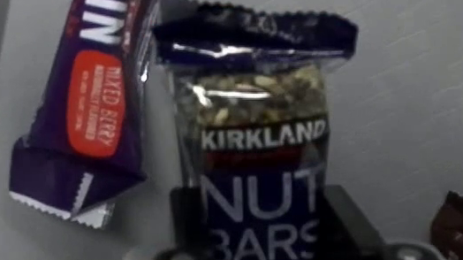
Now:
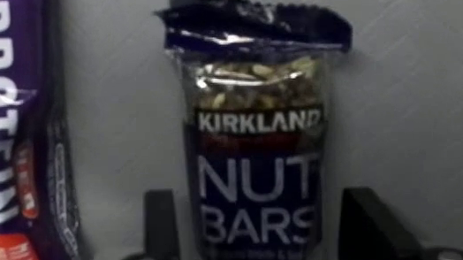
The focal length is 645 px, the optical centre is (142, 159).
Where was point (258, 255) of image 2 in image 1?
moved
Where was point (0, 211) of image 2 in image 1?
[110, 34]
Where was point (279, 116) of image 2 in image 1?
moved
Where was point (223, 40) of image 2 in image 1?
moved
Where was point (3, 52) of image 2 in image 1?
out of view
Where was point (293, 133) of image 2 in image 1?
moved
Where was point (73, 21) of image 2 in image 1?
out of view
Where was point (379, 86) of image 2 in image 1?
[412, 27]
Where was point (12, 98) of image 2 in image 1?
out of view
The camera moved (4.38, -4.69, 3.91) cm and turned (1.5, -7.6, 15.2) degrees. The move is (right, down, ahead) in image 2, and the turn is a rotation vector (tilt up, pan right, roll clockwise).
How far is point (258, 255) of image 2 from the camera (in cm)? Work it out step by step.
Match in image 1: it moved, so can't triangulate
Estimated depth ≈ 17.3 cm
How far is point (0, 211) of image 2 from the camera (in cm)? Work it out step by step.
Match in image 1: (110, 34)
Lens distortion: small
Without the rotation = (110, 34) rotated by (-1.5, 7.6, -15.2) degrees = (165, 53)
Parallax in x = 165 - 0 = 165 px
Pixels from centre = 165 - 142 = 23 px
Depth = (focal length × move right - pixels from centre × move ahead) / parallax = (645 × 4.38 - 23 × 3.91) / 165 = (2825.1 - 89.93) / 165 = 2735.17 / 165 = 16.6 cm
